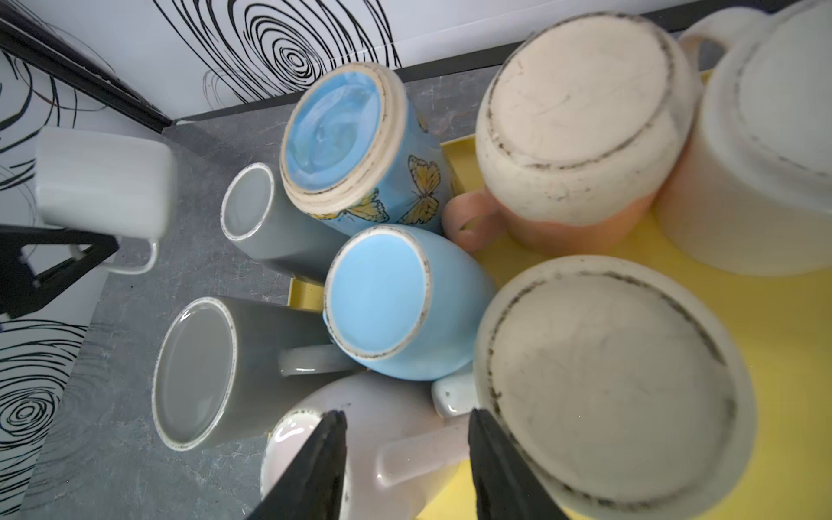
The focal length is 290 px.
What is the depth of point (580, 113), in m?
0.115
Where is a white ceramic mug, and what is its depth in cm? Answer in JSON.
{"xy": [103, 180], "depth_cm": 25.1}
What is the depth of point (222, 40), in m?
0.383
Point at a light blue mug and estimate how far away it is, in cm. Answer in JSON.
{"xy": [382, 301], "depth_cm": 12.5}
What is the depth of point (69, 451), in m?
0.441
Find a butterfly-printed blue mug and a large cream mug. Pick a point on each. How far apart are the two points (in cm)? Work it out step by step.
Butterfly-printed blue mug: at (351, 148), depth ≈ 14.1 cm
Large cream mug: at (607, 386), depth ≈ 9.2 cm
Gap in the image plane ≈ 12.6 cm
Depth gap = 14.1 − 9.2 = 4.9 cm
Straight-line distance = √(gap in the image plane² + depth gap²) = √(12.6² + 4.9²) = 13.5 cm
